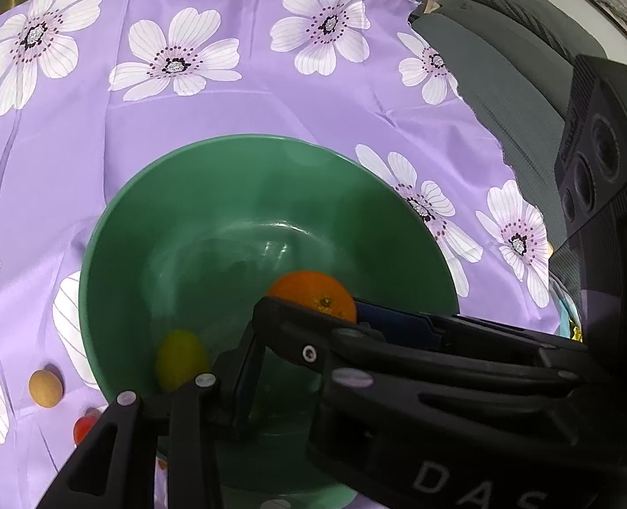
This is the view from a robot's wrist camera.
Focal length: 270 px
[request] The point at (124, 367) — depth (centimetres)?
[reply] 9.2cm
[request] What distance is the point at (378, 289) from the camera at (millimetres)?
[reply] 206mm
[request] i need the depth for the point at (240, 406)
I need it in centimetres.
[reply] 6.9cm
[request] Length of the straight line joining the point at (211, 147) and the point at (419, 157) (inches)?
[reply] 16.0in
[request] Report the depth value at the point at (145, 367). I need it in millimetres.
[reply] 113mm
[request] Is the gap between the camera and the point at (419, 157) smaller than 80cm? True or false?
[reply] true
